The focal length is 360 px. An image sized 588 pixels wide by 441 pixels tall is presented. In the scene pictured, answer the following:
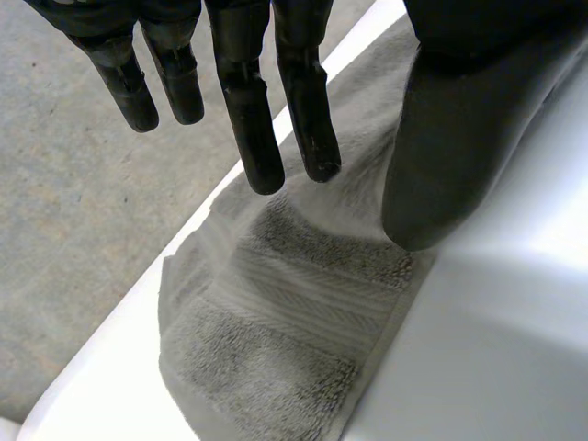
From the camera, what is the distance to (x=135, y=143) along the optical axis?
591mm

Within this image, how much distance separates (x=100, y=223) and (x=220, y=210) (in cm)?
28.2

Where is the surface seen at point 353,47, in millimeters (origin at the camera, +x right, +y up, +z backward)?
(106, 321, -652)

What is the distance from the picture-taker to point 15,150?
0.519 metres

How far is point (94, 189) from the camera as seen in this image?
56.9 cm

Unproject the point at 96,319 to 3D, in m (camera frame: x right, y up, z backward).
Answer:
(-0.325, -0.157, -0.585)

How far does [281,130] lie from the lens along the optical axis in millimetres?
609

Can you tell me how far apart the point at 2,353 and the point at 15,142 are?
0.312 meters

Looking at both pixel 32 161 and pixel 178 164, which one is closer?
pixel 32 161

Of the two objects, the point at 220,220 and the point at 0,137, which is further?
the point at 0,137

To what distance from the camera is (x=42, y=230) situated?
54.2cm

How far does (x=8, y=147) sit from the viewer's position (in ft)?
1.690

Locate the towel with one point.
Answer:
[294,312]

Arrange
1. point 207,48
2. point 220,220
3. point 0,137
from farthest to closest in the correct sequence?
point 207,48 > point 0,137 > point 220,220

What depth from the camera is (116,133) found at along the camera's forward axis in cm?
57.7

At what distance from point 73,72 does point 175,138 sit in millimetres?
174

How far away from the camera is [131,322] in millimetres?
503

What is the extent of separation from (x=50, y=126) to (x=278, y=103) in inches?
15.12
